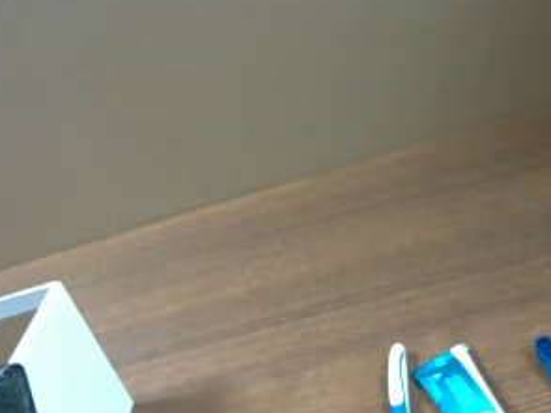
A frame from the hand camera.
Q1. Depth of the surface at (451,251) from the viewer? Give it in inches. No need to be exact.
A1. Roughly 17 inches from the viewpoint.

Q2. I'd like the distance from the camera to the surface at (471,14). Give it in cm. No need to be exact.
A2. Close to 55 centimeters.

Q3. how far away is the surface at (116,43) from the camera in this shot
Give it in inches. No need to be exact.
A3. 23 inches or so.

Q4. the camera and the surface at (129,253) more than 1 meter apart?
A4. no

